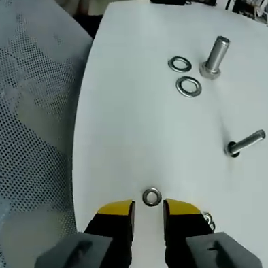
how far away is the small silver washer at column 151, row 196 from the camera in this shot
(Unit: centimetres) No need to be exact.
14 centimetres from the camera.
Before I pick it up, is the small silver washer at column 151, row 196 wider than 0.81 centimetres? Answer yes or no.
yes
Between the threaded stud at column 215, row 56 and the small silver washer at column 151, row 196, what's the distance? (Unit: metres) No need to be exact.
~0.19 metres
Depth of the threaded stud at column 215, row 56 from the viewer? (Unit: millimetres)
About 150 millimetres.
